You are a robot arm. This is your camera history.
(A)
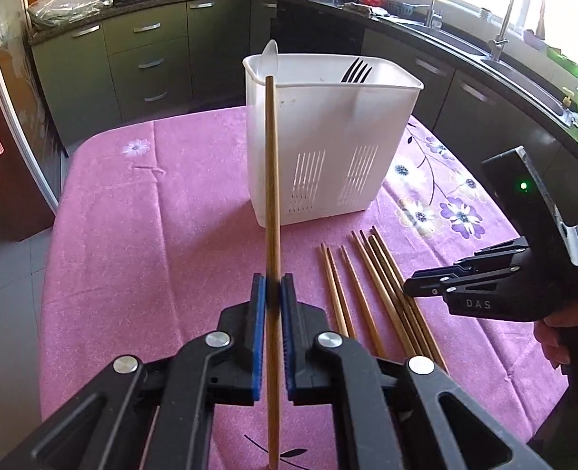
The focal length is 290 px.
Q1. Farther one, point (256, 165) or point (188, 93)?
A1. point (188, 93)

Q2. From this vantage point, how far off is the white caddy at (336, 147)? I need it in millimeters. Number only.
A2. 230

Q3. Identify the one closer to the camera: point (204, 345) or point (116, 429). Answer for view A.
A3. point (116, 429)

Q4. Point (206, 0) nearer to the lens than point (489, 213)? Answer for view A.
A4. No

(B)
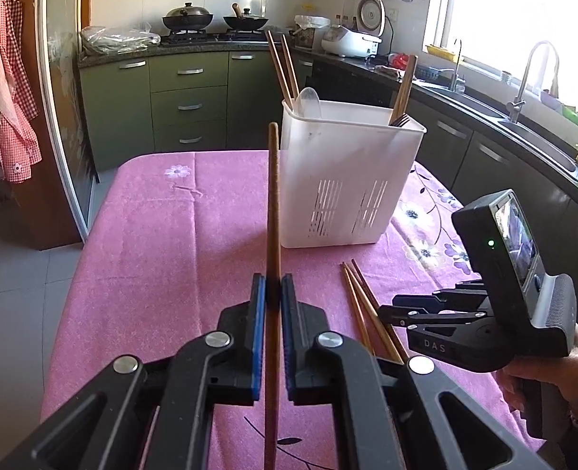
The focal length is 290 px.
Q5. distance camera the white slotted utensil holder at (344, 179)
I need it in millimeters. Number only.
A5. 284

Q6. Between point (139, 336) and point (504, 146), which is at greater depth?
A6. point (504, 146)

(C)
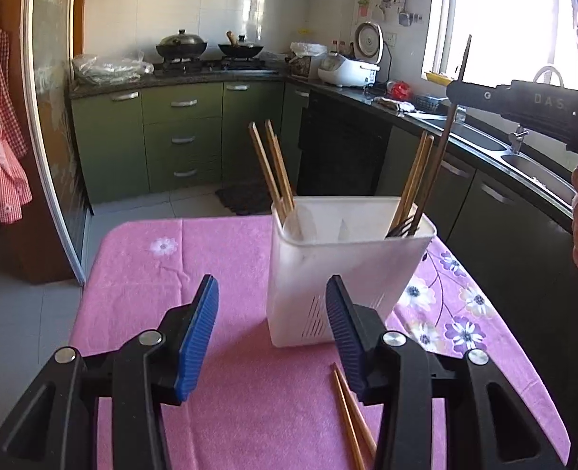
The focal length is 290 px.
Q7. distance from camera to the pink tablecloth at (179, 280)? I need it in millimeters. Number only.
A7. 368

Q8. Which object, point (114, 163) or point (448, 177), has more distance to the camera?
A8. point (114, 163)

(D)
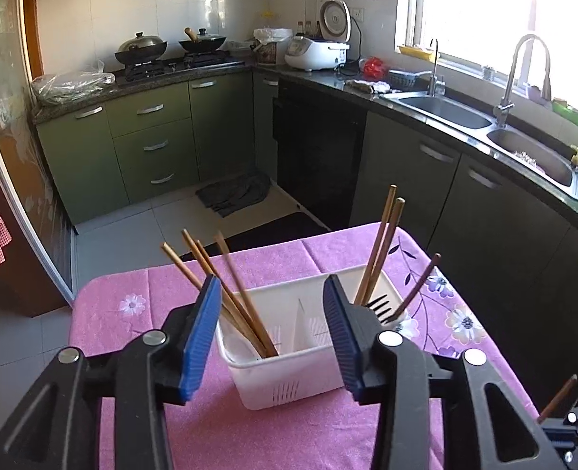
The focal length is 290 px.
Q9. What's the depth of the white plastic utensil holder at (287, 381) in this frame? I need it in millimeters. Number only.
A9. 229

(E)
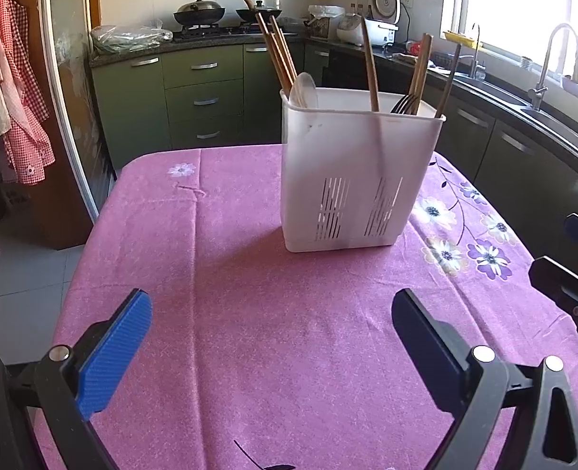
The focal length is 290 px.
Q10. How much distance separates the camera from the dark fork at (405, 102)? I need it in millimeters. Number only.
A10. 255

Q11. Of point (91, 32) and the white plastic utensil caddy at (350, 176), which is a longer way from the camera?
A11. point (91, 32)

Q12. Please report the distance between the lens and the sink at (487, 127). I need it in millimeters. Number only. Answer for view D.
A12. 846

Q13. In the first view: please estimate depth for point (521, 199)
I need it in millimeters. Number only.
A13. 133

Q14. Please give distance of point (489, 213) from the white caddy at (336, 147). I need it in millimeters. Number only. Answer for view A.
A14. 284

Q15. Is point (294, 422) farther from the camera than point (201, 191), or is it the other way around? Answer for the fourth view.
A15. point (201, 191)

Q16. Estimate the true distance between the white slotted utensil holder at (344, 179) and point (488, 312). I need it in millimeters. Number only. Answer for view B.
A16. 183

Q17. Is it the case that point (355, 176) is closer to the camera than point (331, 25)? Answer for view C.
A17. Yes

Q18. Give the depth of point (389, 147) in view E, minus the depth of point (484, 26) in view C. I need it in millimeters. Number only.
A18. -789

